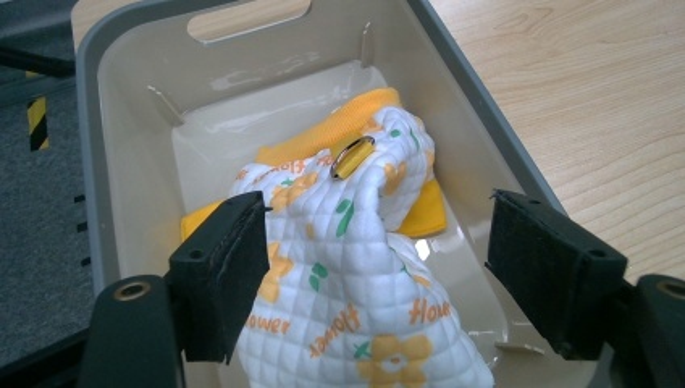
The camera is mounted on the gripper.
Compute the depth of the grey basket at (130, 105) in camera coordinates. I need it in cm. 21.8 centimeters
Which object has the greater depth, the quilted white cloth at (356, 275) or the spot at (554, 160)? the spot at (554, 160)
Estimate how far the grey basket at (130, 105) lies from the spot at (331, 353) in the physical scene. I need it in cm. 19.2 centimeters
